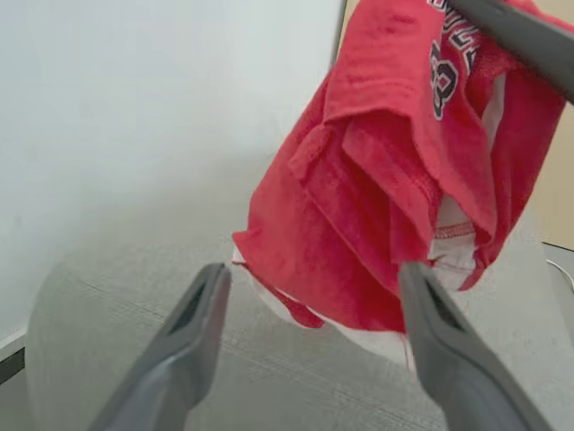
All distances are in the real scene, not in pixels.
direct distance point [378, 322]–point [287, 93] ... 44.7 in.
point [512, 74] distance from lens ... 7.7 in.
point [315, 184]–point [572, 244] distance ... 62.3 in.
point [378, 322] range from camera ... 8.5 in.
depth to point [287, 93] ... 50.1 in.
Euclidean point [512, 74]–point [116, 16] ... 25.2 in.
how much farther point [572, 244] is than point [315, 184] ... 48.3 in.
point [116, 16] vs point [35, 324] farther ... Point [116, 16].
